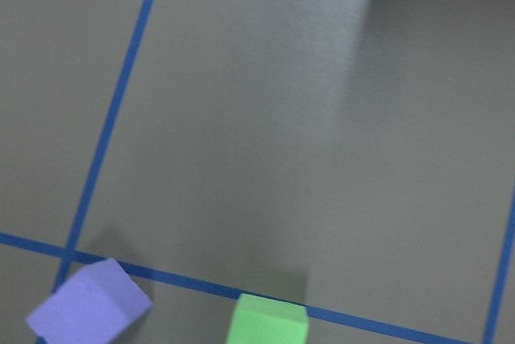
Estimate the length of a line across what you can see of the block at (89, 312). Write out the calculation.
Physical size ≈ 5.8 cm
Endpoints: (64, 283), (112, 339)
Size in pixels = √((112 - 64)² + (339 - 283)²) = 74 px
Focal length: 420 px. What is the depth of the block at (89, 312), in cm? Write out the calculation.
Distance from the camera = focal length × physical size / size in pixels = 420 × 5.8 / 74 = 32.9 cm
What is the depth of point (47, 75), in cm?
41.1
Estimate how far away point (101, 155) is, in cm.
40.7
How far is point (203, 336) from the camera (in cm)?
38.0
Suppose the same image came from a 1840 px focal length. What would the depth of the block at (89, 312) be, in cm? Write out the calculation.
Distance from the camera = focal length × physical size / size in pixels = 1840 × 5.8 / 74 = 144.2 cm
